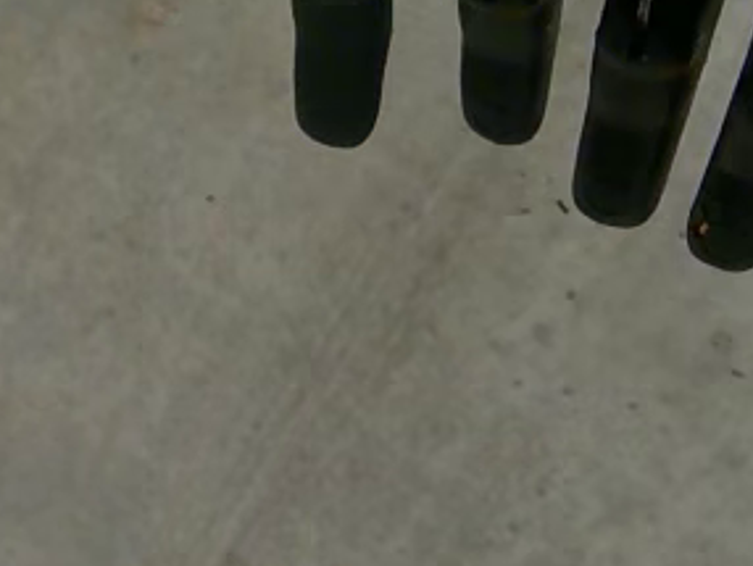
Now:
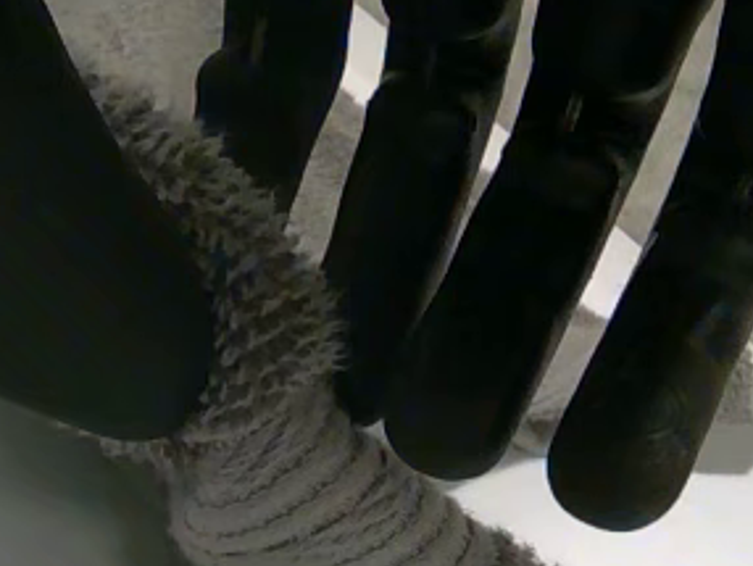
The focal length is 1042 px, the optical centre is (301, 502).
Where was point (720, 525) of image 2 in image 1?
out of view
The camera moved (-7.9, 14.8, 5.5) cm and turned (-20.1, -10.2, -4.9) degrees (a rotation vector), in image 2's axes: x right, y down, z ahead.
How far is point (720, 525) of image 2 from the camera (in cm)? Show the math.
Same point in image 1: out of view, so can't triangulate
Depth by eye: about 35.5 cm
